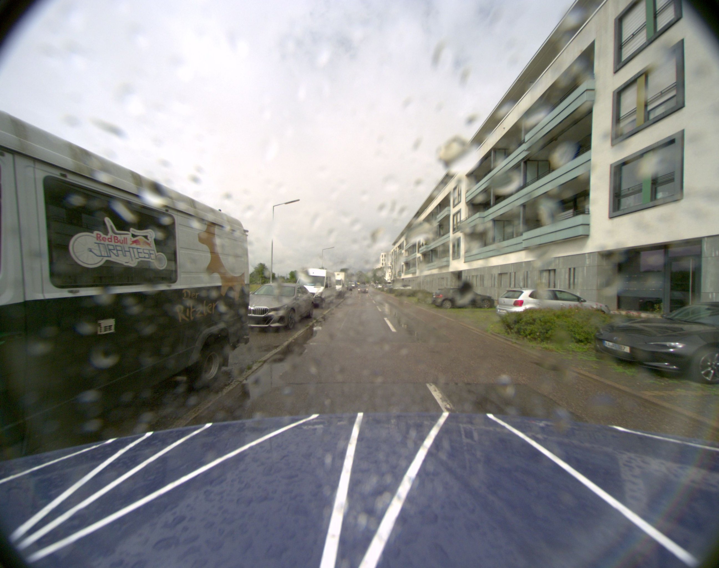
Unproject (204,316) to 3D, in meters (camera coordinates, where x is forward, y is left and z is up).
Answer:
(3.46, 2.15, -0.41)

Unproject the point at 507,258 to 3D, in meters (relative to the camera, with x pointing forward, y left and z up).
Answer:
(21.27, -12.36, 2.40)

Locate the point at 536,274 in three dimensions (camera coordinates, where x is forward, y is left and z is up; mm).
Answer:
(17638, -12298, 825)

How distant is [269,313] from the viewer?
741cm

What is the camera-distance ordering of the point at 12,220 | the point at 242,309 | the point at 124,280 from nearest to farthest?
the point at 12,220 → the point at 124,280 → the point at 242,309

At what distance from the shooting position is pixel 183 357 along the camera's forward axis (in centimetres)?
314

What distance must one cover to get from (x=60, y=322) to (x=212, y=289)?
1.88 m

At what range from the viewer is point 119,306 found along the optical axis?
89.5 inches

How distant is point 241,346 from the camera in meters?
4.83

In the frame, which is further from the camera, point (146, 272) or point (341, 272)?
point (341, 272)

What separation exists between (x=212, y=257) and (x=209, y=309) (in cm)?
77

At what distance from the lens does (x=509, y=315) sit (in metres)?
9.55

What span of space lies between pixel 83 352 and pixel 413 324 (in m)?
9.26

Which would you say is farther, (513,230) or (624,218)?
(513,230)

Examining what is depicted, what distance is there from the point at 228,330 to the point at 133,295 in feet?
6.78

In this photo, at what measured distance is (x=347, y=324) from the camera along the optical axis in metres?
10.4

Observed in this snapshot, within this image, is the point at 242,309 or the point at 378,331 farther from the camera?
the point at 378,331

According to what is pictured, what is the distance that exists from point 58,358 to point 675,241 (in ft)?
54.4

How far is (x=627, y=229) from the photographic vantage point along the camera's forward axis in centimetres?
1159

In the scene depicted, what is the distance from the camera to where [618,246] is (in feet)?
39.3

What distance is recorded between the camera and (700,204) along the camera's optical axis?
9067mm

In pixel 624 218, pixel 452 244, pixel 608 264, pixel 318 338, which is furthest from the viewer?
pixel 452 244

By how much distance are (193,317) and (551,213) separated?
945 inches
